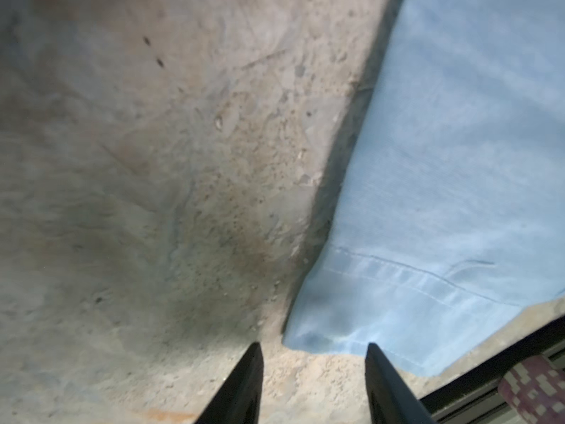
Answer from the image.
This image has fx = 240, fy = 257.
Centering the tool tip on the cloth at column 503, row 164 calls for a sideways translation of six centimetres right.
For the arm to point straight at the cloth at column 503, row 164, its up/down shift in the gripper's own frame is seven centimetres up.
